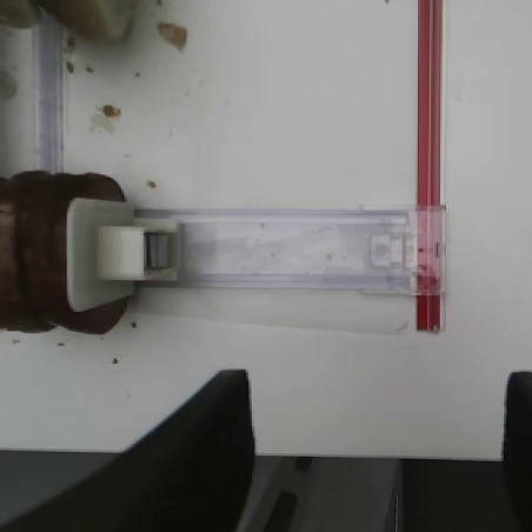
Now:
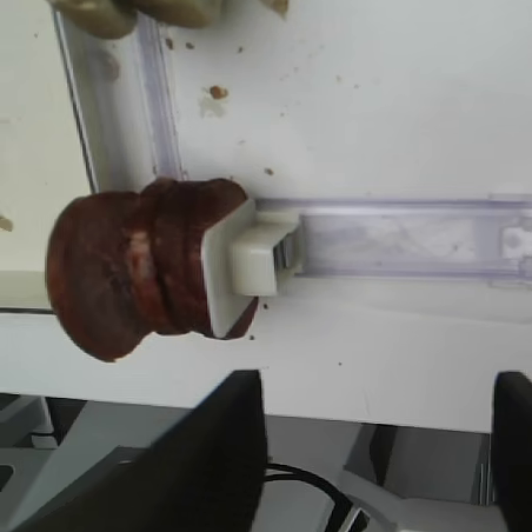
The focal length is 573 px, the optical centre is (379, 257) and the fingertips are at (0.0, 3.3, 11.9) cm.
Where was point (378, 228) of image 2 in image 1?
[255, 239]
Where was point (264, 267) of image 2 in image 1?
[132, 248]
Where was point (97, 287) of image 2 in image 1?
out of view
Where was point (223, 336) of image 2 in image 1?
[81, 311]
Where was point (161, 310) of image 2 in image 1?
[15, 286]
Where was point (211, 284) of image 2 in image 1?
[73, 258]
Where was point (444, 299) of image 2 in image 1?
[317, 310]
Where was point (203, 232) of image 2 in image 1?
[70, 202]
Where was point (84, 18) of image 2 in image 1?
out of view
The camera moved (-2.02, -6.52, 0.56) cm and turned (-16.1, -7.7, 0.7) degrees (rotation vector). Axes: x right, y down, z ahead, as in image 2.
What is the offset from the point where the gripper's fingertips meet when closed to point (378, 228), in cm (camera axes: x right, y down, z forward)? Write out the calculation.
Match in image 1: (255, 239)
Lens distortion: small
Without the rotation = (255, 239) rotated by (16.1, 7.7, -0.7) degrees = (329, 75)
Parallax in y = 75 − 228 = -153 px
Pixels from centre = 75 − 257 = -182 px
Depth = (focal length × move down − pixels from centre × move ahead) / parallax = (573 × (-6.52) − (-182) × 0.56) / (-153) = (-3735.96 − (-101.92)) / (-153) = -3634.04 / (-153) = 23.8 cm
Right of the camera = (x − centre x) × depth / focal length = (378 − 379) × 23.8 / 573 = 0.0 cm
Down from the camera = (y − centre y) × depth / focal length = (228 − 257) × 23.8 / 573 = -1.2 cm
From the fingertips = (right, down, depth) − fingertips = (0.0, -1.2, 23.8) − (0.0, 3.3, 11.9) = (0.0, -4.5, 11.9) cm
If I closed now, would that point be between the fingertips? no
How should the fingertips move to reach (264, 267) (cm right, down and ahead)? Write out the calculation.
Match in image 1: (132, 248)
Lens distortion: small
Without the rotation = (132, 248) rotated by (16.1, 7.7, -0.7) degrees = (210, 89)
Parallax in y = 89 − 267 = -178 px
Pixels from centre = 89 − 257 = -168 px
Depth = (focal length × move down − pixels from centre × move ahead) / parallax = (573 × (-6.52) − (-168) × 0.56) / (-178) = (-3735.96 − (-94.08)) / (-178) = -3641.88 / (-178) = 20.5 cm
Right of the camera = (x − centre x) × depth / focal length = (264 − 379) × 20.5 / 573 = -4.1 cm
Down from the camera = (y − centre y) × depth / focal length = (267 − 257) × 20.5 / 573 = 0.4 cm
From the fingertips = (right, down, depth) − fingertips = (-4.1, 0.4, 20.5) − (0.0, 3.3, 11.9) = (-4.1, -2.9, 8.6) cm
If I closed now, would that point be between the fingertips? no
